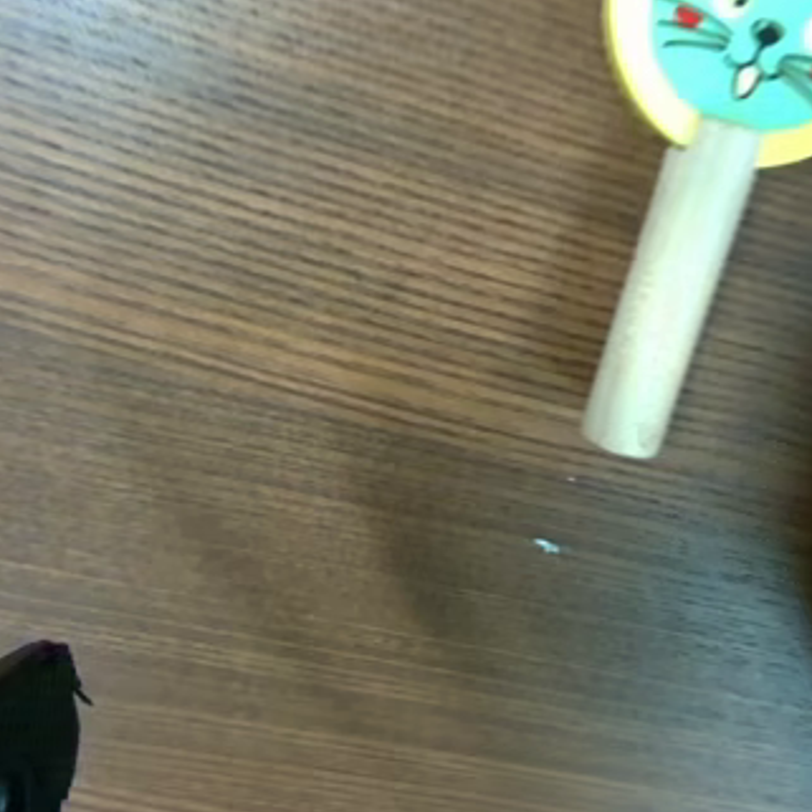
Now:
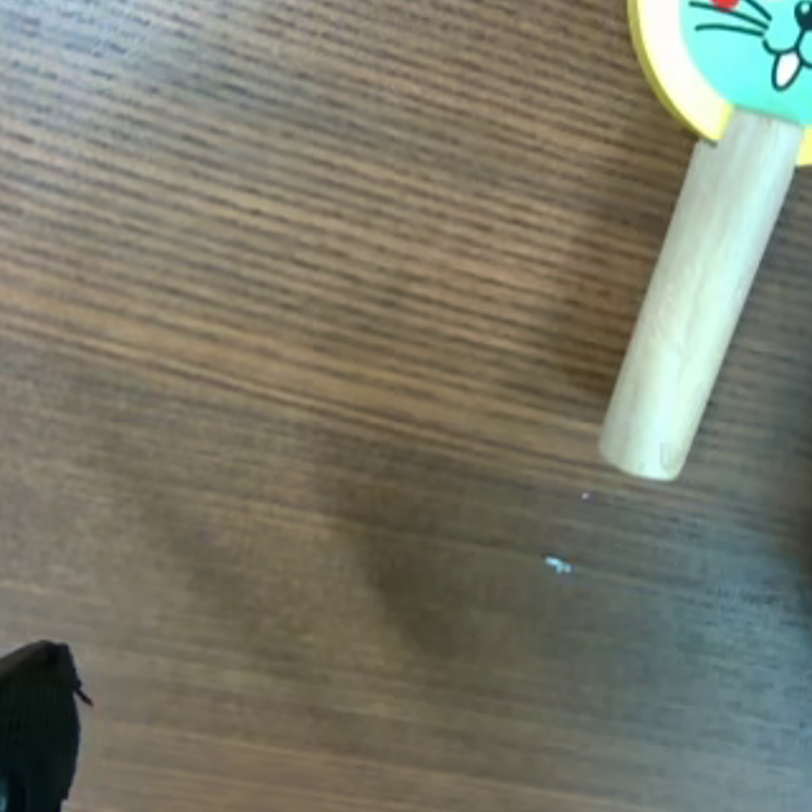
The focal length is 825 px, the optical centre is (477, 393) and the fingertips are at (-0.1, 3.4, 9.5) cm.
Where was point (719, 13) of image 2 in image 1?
[685, 31]
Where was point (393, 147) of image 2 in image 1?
[392, 153]
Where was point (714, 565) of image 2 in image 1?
[693, 545]
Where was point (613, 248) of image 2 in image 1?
[594, 246]
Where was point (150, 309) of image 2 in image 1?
[167, 304]
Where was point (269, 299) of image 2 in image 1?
[278, 294]
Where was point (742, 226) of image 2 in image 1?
[708, 225]
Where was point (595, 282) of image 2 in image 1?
[578, 277]
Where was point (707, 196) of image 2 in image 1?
[676, 197]
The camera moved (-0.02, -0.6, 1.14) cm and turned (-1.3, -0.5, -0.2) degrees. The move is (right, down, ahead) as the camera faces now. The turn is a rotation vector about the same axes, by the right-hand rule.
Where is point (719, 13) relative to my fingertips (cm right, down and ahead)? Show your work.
Same point in image 1: (685, 31)
Lens distortion: small
Without the rotation = (685, 31) rotated by (1.3, 0.5, 0.2) degrees = (696, 8)
Shift in x = 696 − 719 = -23 px
Pixels from centre = 696 − 477 = 219 px
Depth = (focal length × move right − pixels from centre × move ahead) ÷ shift = (825 × (-0.02) − 219 × 1.14) ÷ (-23) = (-16.5 − 249.66) ÷ (-23) = -266.16 ÷ (-23) = 11.6 cm
Right of the camera = (x − centre x) × depth ÷ focal length = (719 − 477) × 11.6 ÷ 825 = 3.4 cm
Down from the camera = (y − centre y) × depth ÷ focal length = (13 − 393) × 11.6 ÷ 825 = -5.3 cm
From the fingertips = (right, down, depth) − fingertips = (3.4, -5.3, 11.6) − (-0.1, 3.4, 9.5) = (3.5, -8.7, 2.1) cm
Between the fingers? no
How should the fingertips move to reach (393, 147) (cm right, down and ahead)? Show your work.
Same point in image 1: (392, 153)
Lens distortion: small, but the parallax is too slight for a reliable depth
Depth ≈ 13.1 cm
Right of the camera = (x − centre x) × depth ÷ focal length = (393 − 477) × 13.1 ÷ 825 = -1.3 cm
Down from the camera = (y − centre y) × depth ÷ focal length = (147 − 393) × 13.1 ÷ 825 = -3.9 cm
From the fingertips = (right, down, depth) − fingertips = (-1.3, -3.9, 13.1) − (-0.1, 3.4, 9.5) = (-1.2, -7.3, 3.6) cm
Between the fingers? no
